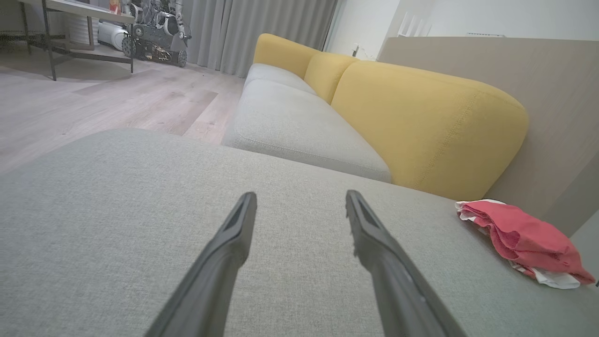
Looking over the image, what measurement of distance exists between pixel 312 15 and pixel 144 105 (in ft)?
9.32

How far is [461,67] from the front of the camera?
1.03m

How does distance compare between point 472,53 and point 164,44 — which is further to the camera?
point 164,44

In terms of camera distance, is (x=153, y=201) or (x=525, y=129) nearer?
(x=153, y=201)

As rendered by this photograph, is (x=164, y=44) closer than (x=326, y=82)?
No

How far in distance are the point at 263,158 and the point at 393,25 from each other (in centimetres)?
181.4

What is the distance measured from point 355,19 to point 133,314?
2.92 metres

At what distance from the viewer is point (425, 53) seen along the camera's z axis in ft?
4.21

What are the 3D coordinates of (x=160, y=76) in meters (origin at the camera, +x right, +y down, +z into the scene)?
(-1.347, -0.992, 2.172)

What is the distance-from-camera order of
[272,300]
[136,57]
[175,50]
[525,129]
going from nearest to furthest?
[272,300] < [525,129] < [136,57] < [175,50]

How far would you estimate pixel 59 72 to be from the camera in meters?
1.50

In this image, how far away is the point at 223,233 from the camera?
8.2 cm

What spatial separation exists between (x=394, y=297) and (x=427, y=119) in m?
0.81

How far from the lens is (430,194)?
57.8 centimetres

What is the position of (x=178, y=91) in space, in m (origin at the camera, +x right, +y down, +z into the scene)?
(-1.024, -0.734, 1.905)

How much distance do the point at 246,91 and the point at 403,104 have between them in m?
0.78

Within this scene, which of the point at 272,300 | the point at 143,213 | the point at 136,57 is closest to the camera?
the point at 272,300

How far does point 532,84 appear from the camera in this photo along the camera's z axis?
0.73 meters

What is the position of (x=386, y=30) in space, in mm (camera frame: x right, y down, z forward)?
(666, -1133, 1714)

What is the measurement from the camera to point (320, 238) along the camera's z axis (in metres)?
0.29

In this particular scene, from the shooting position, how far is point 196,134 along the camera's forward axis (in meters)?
1.33

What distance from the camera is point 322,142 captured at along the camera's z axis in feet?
2.40

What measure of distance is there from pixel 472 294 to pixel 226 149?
0.47 metres
